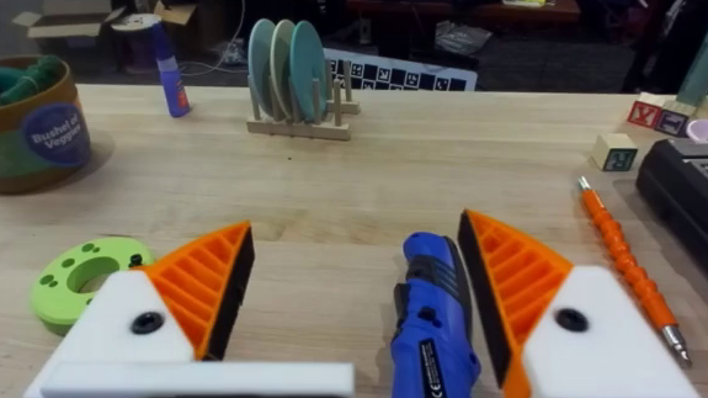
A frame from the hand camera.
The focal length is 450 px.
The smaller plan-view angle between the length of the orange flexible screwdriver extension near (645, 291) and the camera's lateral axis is 89°.
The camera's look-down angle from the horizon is 39°.
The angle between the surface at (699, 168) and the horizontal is 9°.
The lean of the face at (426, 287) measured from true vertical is 75°.
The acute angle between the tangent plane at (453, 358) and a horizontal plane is 26°.
